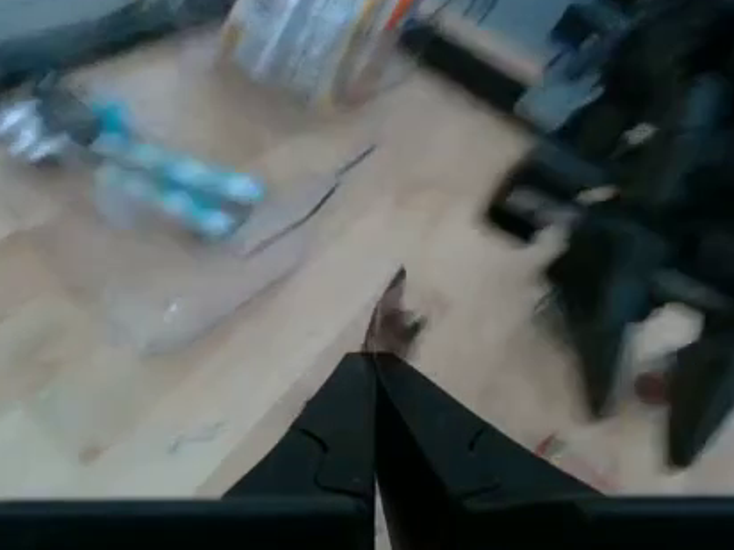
Who's farther from the camera here, the spot at (227, 385) or the spot at (216, 18)?
=> the spot at (216, 18)
What depth does the camera see the spot at (337, 481) at?
=> 0.06m
By what amount is the spot at (387, 255) deeper than the spot at (319, 355)?
=> 0.08m
